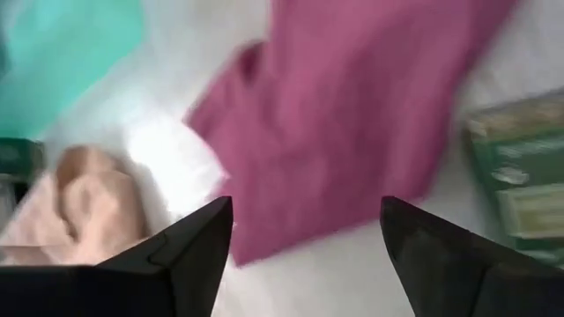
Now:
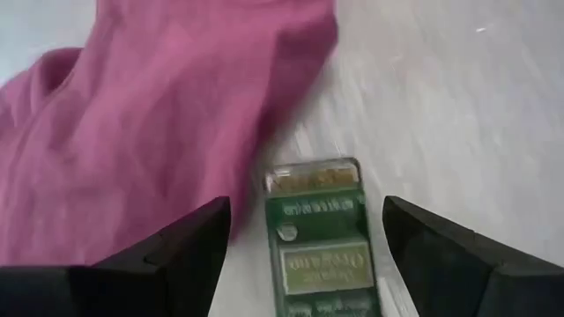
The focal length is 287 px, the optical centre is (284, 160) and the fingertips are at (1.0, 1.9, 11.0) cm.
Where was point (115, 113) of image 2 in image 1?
[311, 88]
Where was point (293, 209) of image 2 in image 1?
[515, 149]
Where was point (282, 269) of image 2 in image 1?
[511, 214]
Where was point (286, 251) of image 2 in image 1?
[514, 197]
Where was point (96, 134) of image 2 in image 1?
[298, 109]
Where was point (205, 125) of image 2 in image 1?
[398, 81]
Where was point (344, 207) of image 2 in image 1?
out of view
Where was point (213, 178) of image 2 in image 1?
[408, 135]
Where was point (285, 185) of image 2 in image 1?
[502, 127]
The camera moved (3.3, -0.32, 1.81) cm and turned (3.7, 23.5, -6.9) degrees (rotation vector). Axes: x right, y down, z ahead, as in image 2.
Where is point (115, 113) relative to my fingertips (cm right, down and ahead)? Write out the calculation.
Match in image 1: (311, 88)
Lens distortion: small
Without the rotation = (311, 88) rotated by (-3.7, -23.5, 6.9) degrees = (199, 102)
Shift in x = 199 - 115 = 84 px
Pixels from centre = 199 - 284 = -85 px
Depth = (focal length · move right - pixels from centre · move ahead) / shift = (287 · 3.3 - (-85) · 1.81) / 84 = (947.1 - (-153.85)) / 84 = 1100.95 / 84 = 13.1 cm
Right of the camera = (x - centre x) · depth / focal length = (115 - 284) · 13.1 / 287 = -7.7 cm
Down from the camera = (y - centre y) · depth / focal length = (113 - 160) · 13.1 / 287 = -2.1 cm
Offset = (right, down, depth) - fingertips = (-7.7, -2.1, 13.1) - (1.0, 1.9, 11.0) = (-8.7, -4.0, 2.1) cm
Would closing now pinch that exact spot? no
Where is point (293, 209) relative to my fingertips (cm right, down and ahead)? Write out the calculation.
Match in image 1: (515, 149)
Lens distortion: small
Without the rotation = (515, 149) rotated by (-3.7, -23.5, 6.9) degrees = (362, 184)
Shift in x = 362 - 293 = 69 px
Pixels from centre = 362 - 284 = 78 px
Depth = (focal length · move right - pixels from centre · move ahead) / shift = (287 · 3.3 - 78 · 1.81) / 69 = (947.1 - 141.18) / 69 = 805.92 / 69 = 11.7 cm
Right of the camera = (x - centre x) · depth / focal length = (293 - 284) · 11.7 / 287 = 0.4 cm
Down from the camera = (y - centre y) · depth / focal length = (209 - 160) · 11.7 / 287 = 2.0 cm
Offset = (right, down, depth) - fingertips = (0.4, 2.0, 11.7) - (1.0, 1.9, 11.0) = (-0.6, 0.1, 0.7) cm
Would closing now pinch that exact spot? maybe
